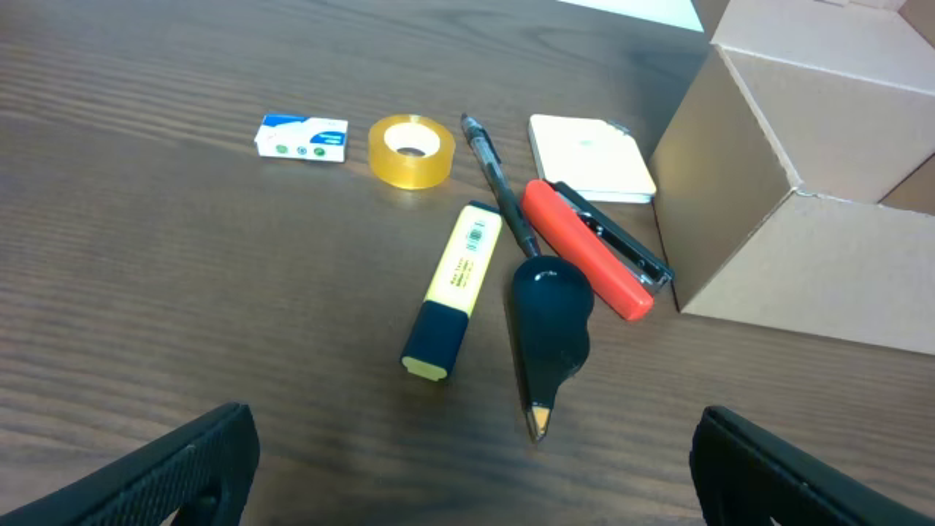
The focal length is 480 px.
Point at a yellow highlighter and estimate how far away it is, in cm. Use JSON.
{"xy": [430, 352], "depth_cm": 21.7}
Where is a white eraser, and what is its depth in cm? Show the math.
Location: (294, 136)
Endpoints: (258, 134), (345, 141)
Size in the image = sqrt((345 - 258)^2 + (141 - 134)^2) = 87 px
True size ≈ 5.3 cm
Depth = focal length * true size / size in the image = 480 * 5.3 / 87 = 29.2 cm
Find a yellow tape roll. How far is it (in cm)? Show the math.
Location: (411, 140)
Endpoints: (370, 152), (453, 152)
Size in the image = 453 - 370 = 83 px
True size ≈ 5.3 cm
Depth = focal length * true size / size in the image = 480 * 5.3 / 83 = 30.7 cm
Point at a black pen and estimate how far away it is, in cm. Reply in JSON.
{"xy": [478, 139], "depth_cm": 33.3}
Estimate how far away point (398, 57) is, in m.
0.400
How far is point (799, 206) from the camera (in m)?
0.215
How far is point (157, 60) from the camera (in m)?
0.340
